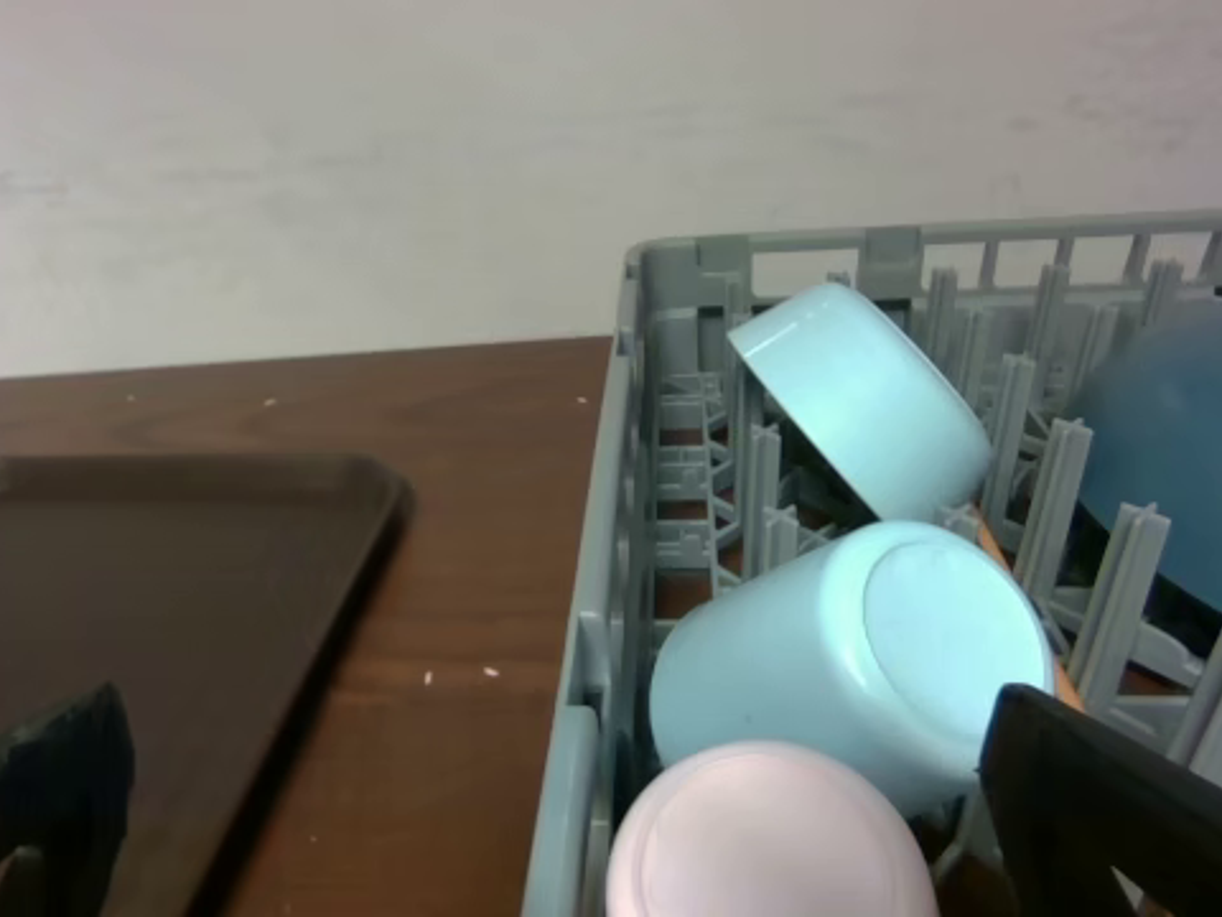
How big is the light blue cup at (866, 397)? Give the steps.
Physical size: about 9.7 cm
Opposite edges: (786, 302), (957, 504)
Size in pixels = sqrt((957 - 786)^2 + (504 - 302)^2) = 265 px
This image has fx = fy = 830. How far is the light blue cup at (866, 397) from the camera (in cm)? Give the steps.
Distance from the camera = focal length * physical size / size in pixels = 830 * 9.7 / 265 = 30.4 cm
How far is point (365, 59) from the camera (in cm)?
52.8
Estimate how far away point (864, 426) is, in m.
0.285
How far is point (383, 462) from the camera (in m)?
0.490
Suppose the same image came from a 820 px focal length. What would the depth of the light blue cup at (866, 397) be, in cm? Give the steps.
Distance from the camera = focal length * physical size / size in pixels = 820 * 9.7 / 265 = 30.0 cm
